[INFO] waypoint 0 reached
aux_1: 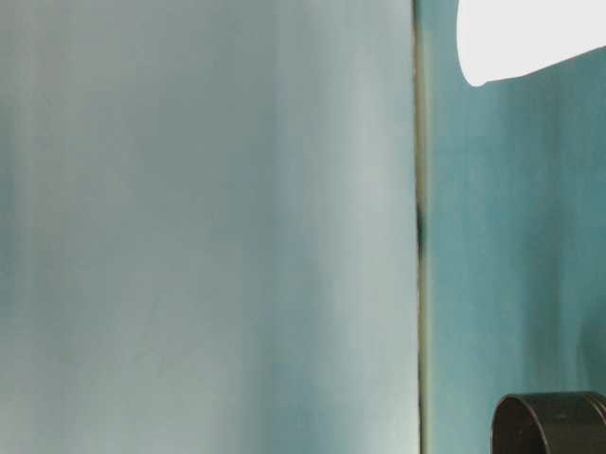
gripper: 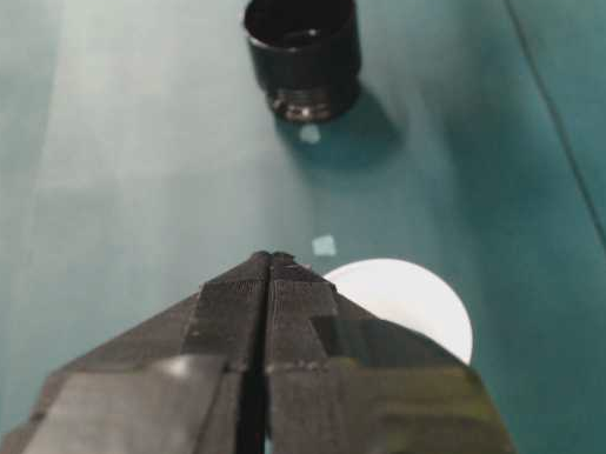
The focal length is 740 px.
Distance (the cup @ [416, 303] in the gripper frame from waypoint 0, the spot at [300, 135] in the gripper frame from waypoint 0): 19.2 centimetres.
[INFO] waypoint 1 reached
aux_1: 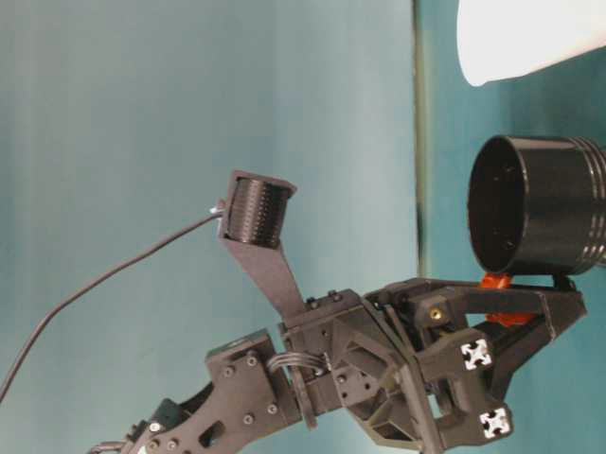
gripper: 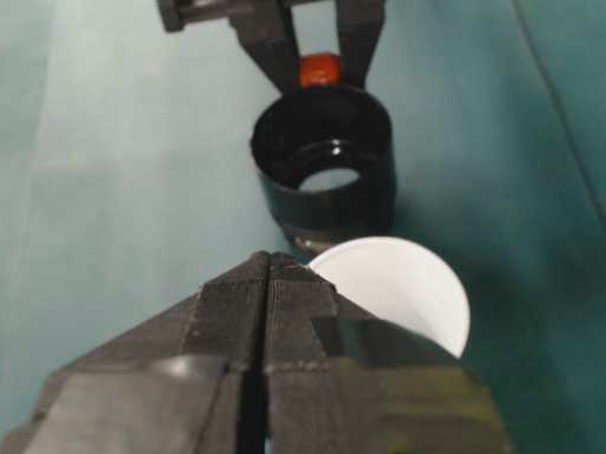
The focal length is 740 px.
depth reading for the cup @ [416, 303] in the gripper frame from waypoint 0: 33.2 centimetres.
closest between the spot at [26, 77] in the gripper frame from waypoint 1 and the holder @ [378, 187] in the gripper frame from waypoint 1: The holder @ [378, 187] in the gripper frame from waypoint 1.
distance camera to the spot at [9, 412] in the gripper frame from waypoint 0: 38.8 centimetres.
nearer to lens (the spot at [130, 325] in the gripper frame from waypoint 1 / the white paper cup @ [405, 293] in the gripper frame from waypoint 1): The white paper cup @ [405, 293] in the gripper frame from waypoint 1.
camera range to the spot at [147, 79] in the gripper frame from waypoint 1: 53.5 centimetres.
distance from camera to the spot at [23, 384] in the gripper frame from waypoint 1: 39.2 centimetres.
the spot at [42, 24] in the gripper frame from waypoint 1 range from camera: 59.9 centimetres.
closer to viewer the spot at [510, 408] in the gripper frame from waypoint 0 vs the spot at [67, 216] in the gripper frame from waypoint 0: The spot at [510, 408] in the gripper frame from waypoint 0.
